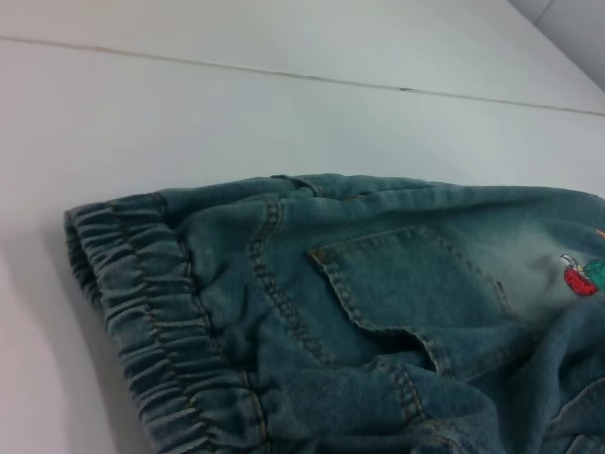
Estimate how far from the lens pixel (27,66) is. (in inches) Number only.
13.3
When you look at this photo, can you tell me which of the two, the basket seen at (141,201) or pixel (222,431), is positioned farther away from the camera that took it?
Basket not found
Let me check the distance from pixel (533,384) to pixel (118,195). (in inches) Number only.
8.8
